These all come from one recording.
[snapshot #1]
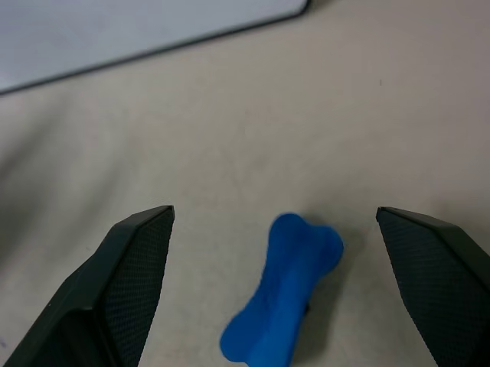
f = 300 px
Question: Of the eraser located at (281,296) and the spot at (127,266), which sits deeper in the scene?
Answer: The eraser located at (281,296)

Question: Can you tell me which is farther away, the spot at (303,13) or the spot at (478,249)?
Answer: The spot at (303,13)

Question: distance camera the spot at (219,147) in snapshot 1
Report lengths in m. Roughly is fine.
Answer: 0.19 m

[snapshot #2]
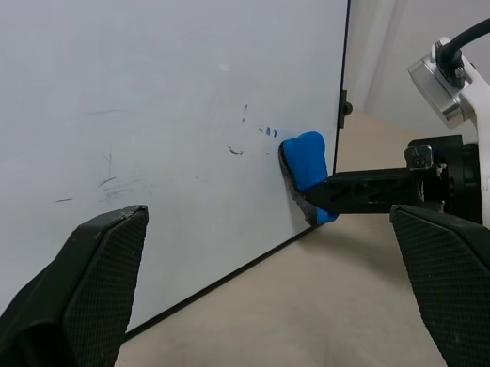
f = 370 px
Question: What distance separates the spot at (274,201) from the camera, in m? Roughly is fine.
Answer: 0.27 m

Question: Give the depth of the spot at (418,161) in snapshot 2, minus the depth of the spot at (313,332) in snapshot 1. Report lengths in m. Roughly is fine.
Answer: 0.07 m

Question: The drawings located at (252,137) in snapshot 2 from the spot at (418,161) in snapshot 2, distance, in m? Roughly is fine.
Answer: 0.10 m

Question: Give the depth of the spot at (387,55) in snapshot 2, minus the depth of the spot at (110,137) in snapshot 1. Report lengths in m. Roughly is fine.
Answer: 0.60 m

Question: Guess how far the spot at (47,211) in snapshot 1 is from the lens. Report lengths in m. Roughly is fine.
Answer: 0.22 m

